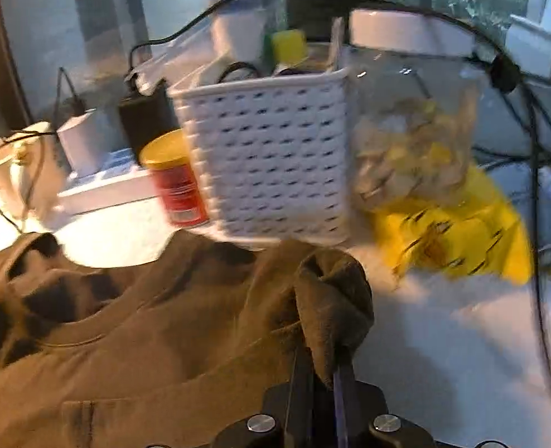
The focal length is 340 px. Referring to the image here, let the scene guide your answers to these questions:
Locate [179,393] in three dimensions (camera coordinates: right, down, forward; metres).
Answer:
(-0.048, 0.079, 0.146)

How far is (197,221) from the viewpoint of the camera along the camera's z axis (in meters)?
0.26

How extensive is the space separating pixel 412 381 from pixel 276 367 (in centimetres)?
6.5

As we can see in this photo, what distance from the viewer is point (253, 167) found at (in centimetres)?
19.3

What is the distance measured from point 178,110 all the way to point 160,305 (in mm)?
109

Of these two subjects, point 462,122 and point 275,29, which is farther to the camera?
point 275,29

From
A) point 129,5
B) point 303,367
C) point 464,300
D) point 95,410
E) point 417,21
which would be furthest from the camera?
point 129,5

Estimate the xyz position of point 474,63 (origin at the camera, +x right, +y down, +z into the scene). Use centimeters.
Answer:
(9.5, -8.4, 13.8)

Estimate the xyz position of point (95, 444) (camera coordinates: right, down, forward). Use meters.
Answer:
(-0.098, 0.107, 0.132)

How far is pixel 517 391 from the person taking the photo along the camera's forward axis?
0.12m

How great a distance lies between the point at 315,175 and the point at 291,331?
0.09 m

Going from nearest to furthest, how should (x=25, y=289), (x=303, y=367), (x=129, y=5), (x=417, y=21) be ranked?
(x=303, y=367) → (x=417, y=21) → (x=25, y=289) → (x=129, y=5)

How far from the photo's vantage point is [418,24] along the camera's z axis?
0.411ft

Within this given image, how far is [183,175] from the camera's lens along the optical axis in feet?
0.77

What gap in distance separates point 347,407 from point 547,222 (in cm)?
19.9

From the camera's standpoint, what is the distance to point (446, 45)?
0.13m

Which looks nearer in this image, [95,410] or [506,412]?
[506,412]

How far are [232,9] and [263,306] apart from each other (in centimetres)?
17.5

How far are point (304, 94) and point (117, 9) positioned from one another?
71.56 inches

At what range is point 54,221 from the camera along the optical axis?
305mm

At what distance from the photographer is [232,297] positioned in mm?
187

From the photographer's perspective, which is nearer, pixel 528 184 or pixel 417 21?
pixel 417 21

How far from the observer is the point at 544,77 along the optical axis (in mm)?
1302
